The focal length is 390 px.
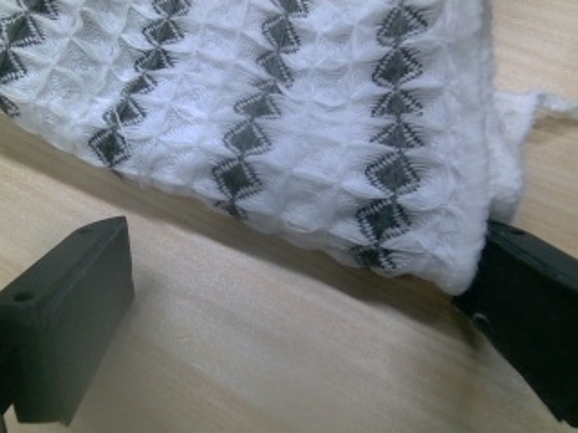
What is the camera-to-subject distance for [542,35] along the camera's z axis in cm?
15.8

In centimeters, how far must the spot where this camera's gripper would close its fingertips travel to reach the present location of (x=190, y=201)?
3.2

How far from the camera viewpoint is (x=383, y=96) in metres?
0.10

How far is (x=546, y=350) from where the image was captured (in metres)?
0.07

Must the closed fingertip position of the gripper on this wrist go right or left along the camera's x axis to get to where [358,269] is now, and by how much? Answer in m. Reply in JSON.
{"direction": "right", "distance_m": 0.020}

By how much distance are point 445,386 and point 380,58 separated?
0.276 feet

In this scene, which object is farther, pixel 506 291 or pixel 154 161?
pixel 154 161

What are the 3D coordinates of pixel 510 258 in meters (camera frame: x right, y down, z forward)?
(0.041, 0.008, 0.077)

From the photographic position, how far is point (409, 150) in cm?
9.3

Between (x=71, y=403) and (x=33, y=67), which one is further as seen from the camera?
(x=33, y=67)

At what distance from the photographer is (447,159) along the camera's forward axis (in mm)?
92

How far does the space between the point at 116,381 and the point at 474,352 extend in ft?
0.30

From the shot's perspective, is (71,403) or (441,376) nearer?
(71,403)

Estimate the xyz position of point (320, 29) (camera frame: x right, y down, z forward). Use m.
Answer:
(0.009, -0.052, 0.109)

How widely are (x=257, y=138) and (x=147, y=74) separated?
0.04 m

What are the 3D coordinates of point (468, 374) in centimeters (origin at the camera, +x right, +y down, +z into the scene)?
(4.5, 4.0, 10.3)

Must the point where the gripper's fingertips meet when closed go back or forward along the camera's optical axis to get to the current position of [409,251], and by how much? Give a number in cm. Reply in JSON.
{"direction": "back", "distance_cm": 2.3}

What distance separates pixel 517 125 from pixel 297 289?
84mm

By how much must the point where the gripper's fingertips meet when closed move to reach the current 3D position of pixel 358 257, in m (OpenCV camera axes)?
(0.017, 0.003, -0.018)

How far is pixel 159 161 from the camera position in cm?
10.1

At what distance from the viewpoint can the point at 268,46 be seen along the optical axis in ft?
0.36

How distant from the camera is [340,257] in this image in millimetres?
98

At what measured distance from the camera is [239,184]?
0.320 feet

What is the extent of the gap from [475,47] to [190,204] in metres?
0.09

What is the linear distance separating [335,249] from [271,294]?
0.92 inches
